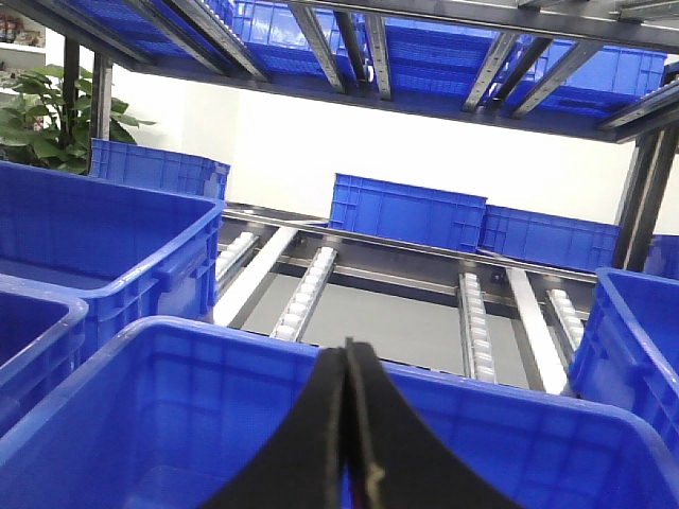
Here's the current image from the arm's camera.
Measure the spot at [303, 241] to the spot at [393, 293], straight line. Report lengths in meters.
0.222

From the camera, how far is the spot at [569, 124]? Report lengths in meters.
1.974

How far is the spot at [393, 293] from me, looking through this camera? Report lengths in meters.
1.114

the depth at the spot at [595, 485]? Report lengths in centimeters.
43.6

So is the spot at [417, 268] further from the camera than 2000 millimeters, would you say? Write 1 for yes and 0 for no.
0

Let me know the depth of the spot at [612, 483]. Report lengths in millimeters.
423

